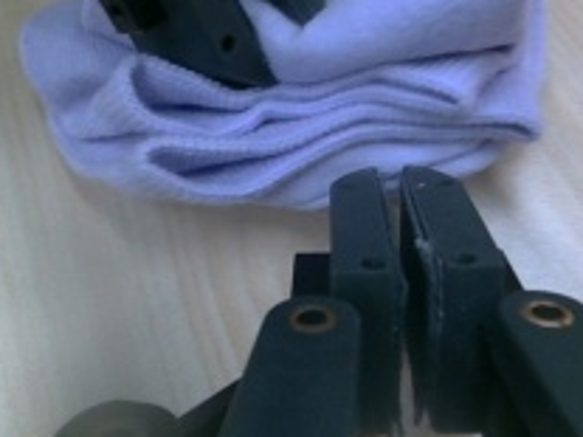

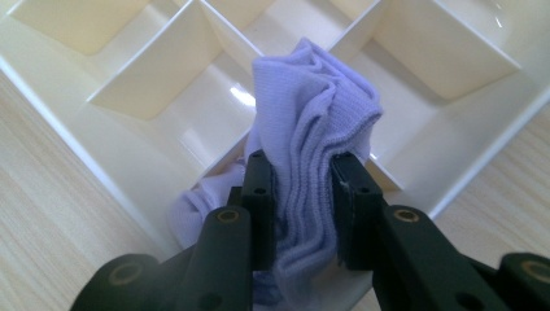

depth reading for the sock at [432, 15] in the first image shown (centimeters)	9.4
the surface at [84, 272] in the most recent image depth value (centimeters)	16.0
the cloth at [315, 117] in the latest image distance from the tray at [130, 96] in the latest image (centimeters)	9.3
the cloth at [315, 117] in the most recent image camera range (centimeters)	9.0
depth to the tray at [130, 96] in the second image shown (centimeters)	13.2
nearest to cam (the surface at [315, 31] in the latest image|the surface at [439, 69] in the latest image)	surface at [439, 69] in the latest image
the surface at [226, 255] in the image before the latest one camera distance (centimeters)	12.1
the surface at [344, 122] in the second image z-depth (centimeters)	9.2
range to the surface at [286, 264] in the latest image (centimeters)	8.7
